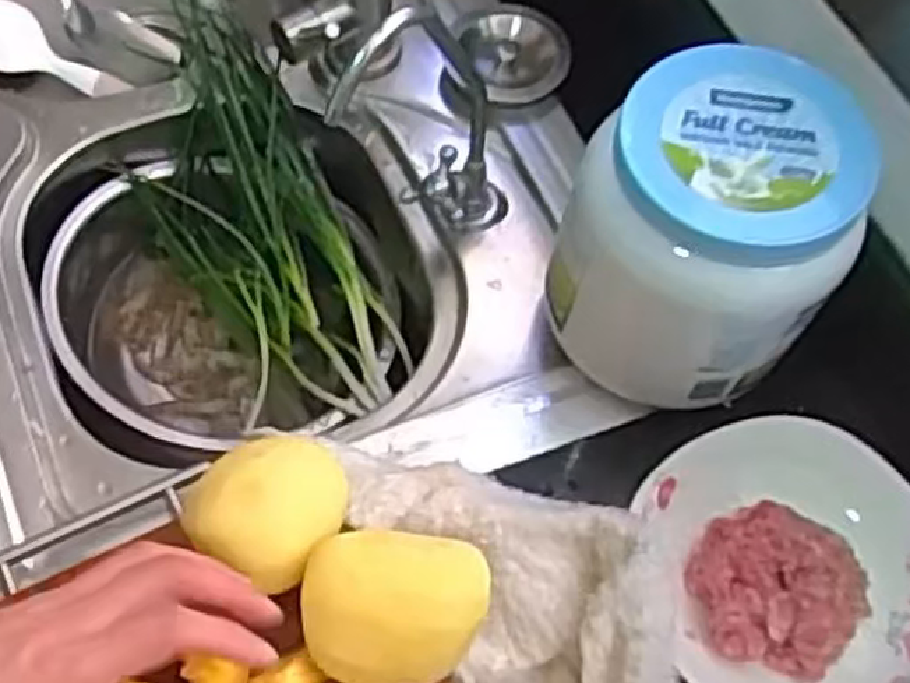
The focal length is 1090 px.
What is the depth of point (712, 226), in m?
0.532
